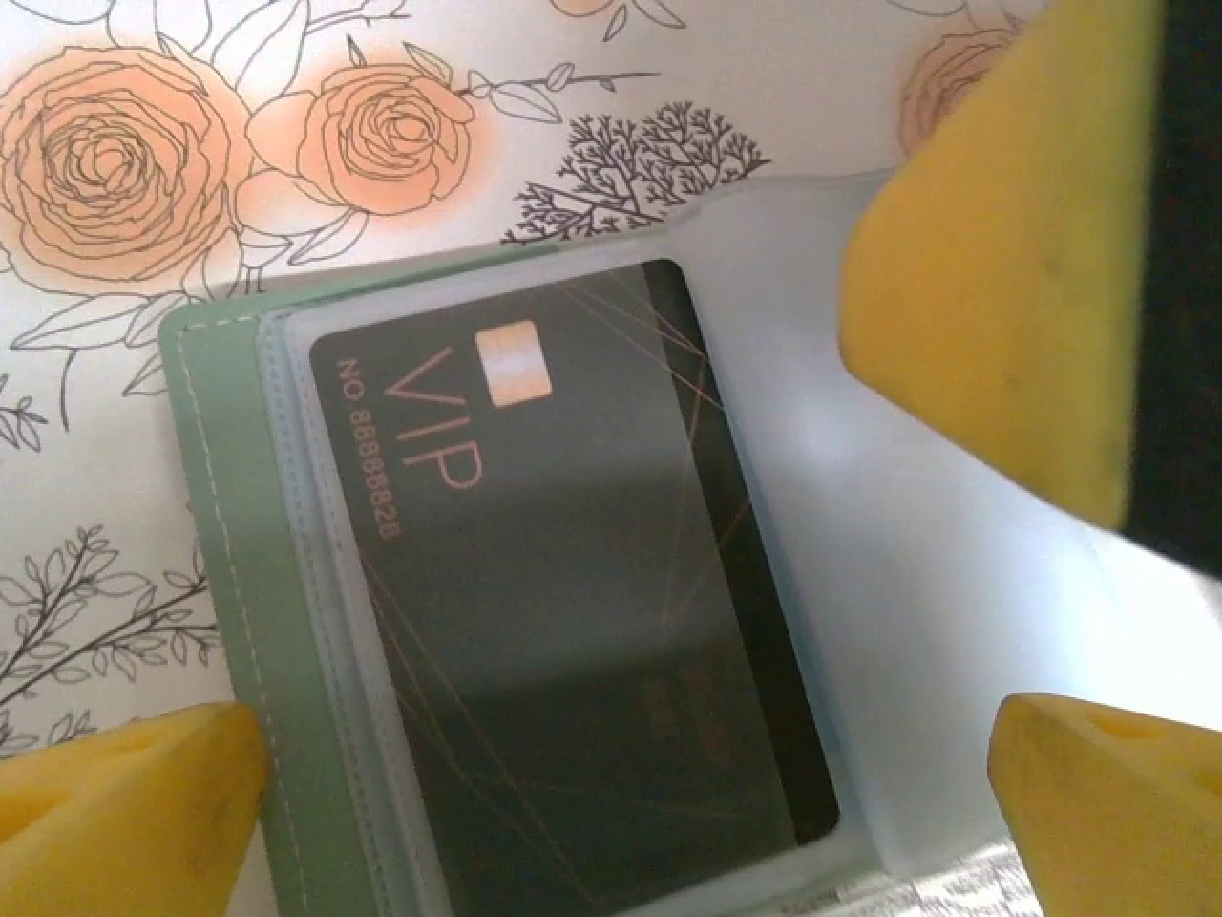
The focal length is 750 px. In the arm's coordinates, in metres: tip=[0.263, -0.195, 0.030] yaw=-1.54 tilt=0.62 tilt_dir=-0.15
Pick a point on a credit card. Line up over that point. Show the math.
Credit card: pixel (613, 740)
Spot straight below the gripper: (627, 725)
Gap right in the picture ~ -0.001 m
Gap up in the picture ~ -0.002 m
Picture right, in the arm's axes = (cos(yaw), sin(yaw)) = (cos(-1.54), sin(-1.54)) = (0.031, -1.000)
Picture up, in the arm's axes = (-sin(yaw), cos(yaw)) = (1.000, 0.031)
Move = gap right * picture right + gap up * picture up = -0.001 * (0.031, -1.000) + (-0.002) * (1.000, 0.031) = (-0.002, 0.001) m
Goal = tip + move = (0.263, -0.195) + (-0.002, 0.001) = (0.261, -0.194) m
Length of the move = sqrt((-0.002)**2 + 0.001**2) = 0.002 m
Already lined up (within 0.02 m)? 0.002 < 0.02, so yes
